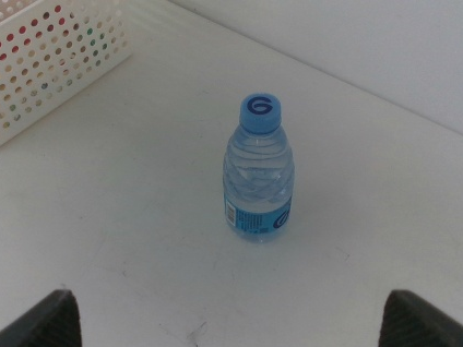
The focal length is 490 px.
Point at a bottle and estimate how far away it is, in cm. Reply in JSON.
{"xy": [260, 168], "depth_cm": 42.6}
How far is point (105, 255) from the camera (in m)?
0.504
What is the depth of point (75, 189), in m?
0.555
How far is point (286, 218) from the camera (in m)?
0.500
